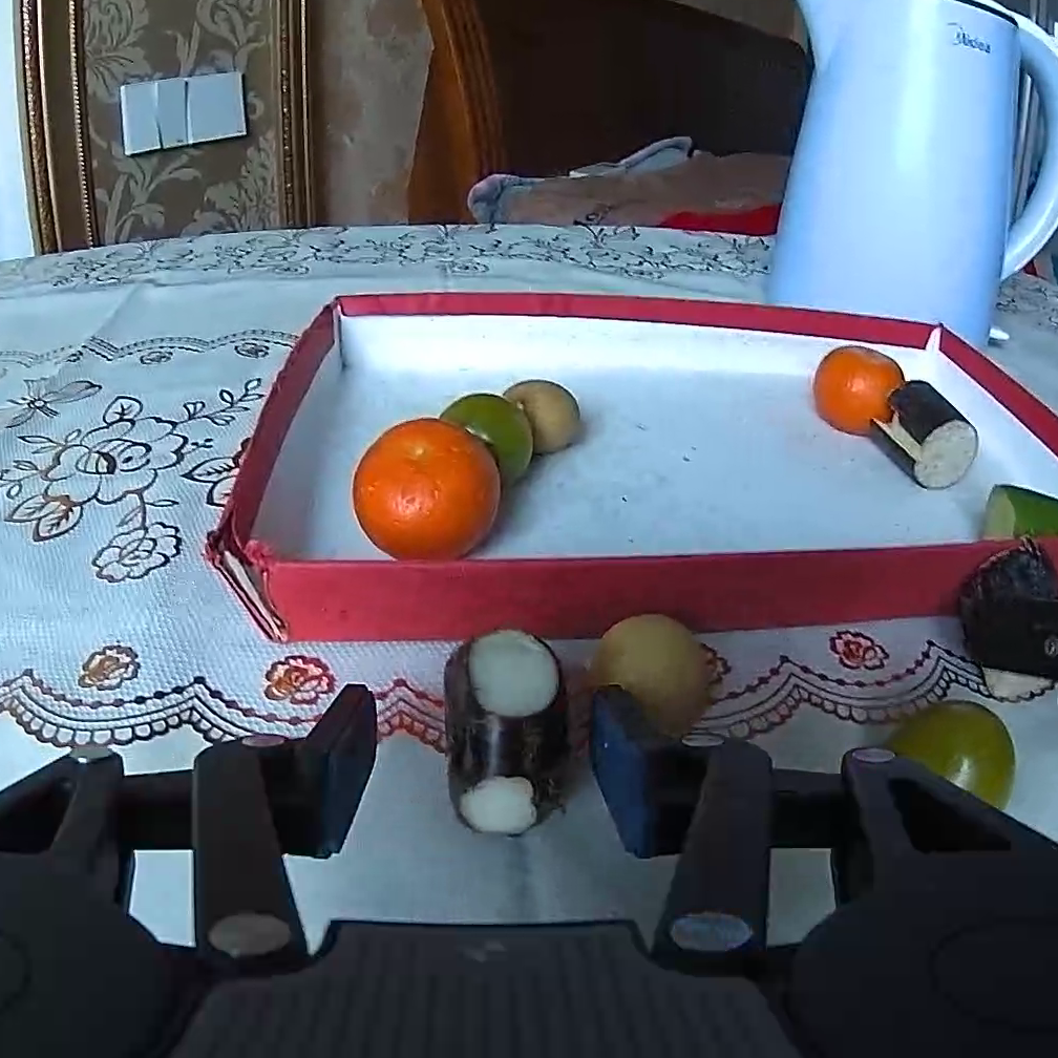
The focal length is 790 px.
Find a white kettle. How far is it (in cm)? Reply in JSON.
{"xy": [900, 151], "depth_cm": 35.8}
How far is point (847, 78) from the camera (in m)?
0.360
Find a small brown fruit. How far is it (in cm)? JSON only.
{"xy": [544, 414], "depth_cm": 28.5}
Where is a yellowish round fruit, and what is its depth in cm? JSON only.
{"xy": [647, 670], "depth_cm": 17.8}
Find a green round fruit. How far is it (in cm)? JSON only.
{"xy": [954, 750], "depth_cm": 14.5}
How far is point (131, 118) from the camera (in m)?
0.803
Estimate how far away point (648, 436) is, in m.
0.312
